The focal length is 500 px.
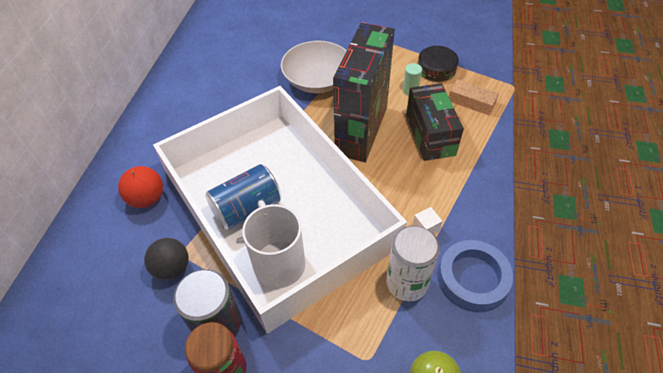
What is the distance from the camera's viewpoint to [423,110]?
0.91 m

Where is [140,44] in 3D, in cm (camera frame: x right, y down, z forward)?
(-40.5, -30.3, 105.3)

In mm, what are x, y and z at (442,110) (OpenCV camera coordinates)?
(203, -138, 904)

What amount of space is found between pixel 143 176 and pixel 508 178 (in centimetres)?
64.6

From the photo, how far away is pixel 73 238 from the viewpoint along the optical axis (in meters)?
0.84

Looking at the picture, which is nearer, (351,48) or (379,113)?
(351,48)

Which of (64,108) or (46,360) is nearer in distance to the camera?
(46,360)

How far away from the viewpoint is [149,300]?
2.544 ft

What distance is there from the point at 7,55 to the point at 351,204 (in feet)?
1.88

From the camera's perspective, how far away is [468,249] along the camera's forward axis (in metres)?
0.79

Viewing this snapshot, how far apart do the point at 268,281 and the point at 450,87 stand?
1.887 ft

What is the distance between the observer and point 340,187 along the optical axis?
2.937ft

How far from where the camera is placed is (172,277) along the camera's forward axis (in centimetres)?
76.5

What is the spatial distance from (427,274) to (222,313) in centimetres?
28.6

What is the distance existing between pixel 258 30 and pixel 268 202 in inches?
21.14

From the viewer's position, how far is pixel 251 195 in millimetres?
809

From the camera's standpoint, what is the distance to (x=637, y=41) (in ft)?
7.15

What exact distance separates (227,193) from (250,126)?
0.703ft

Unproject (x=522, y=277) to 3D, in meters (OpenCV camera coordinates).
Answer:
(0.583, 0.280, 1.516)

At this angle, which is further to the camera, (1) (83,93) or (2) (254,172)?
(1) (83,93)

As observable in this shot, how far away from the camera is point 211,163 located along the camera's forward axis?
93.5 cm
